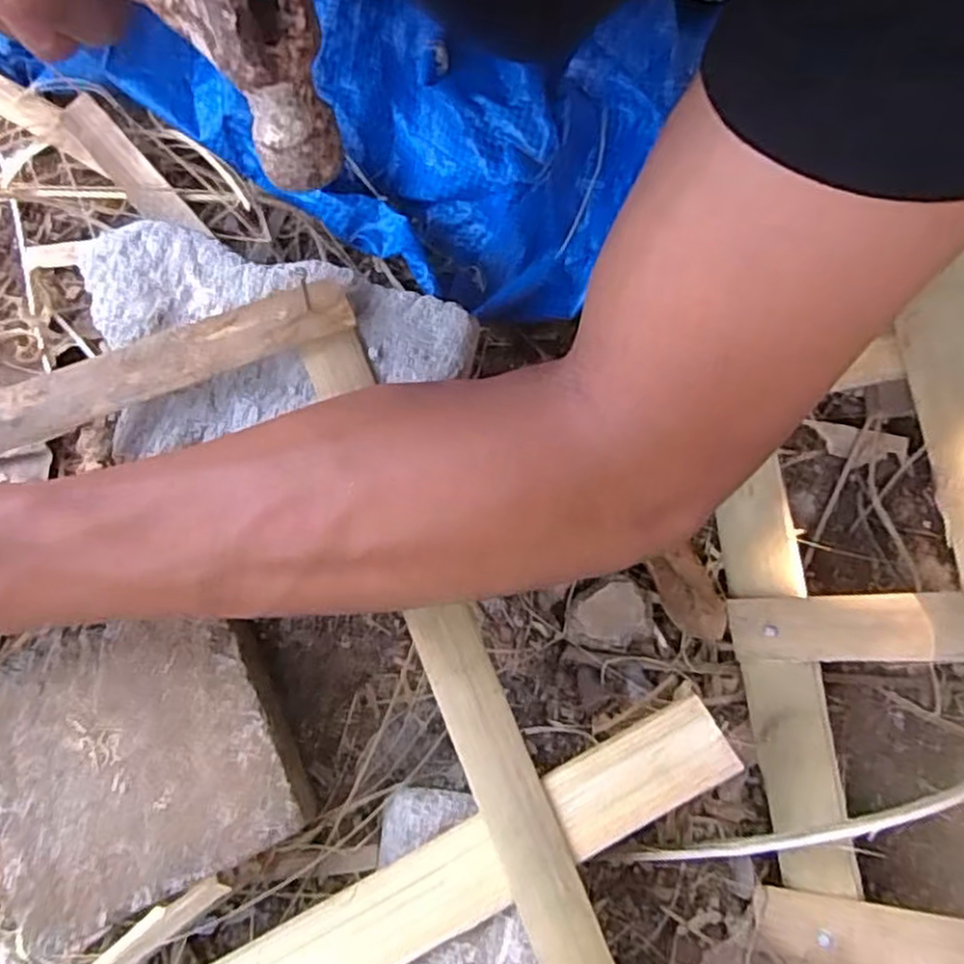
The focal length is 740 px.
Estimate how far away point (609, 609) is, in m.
0.32
